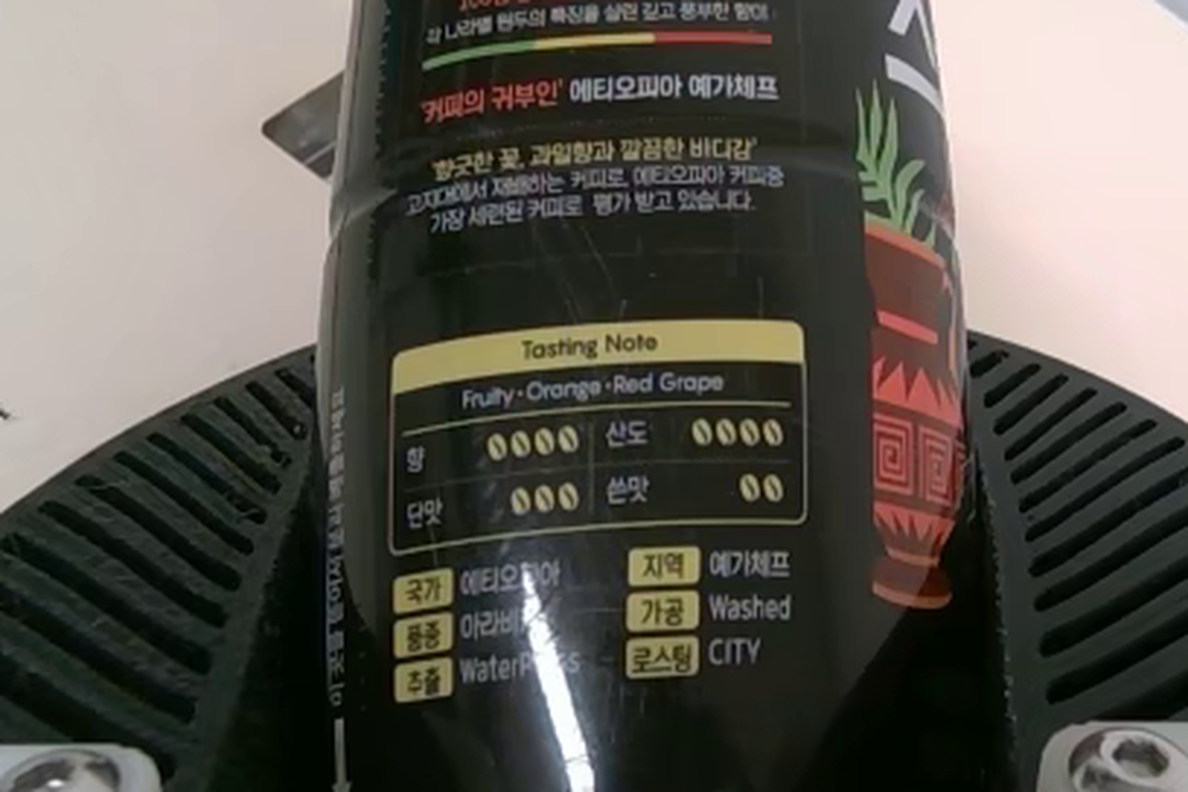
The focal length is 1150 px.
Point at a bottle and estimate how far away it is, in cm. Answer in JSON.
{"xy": [647, 313], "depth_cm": 8.7}
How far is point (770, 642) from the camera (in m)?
0.083
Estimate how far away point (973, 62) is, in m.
0.315
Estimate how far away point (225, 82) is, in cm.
22.8
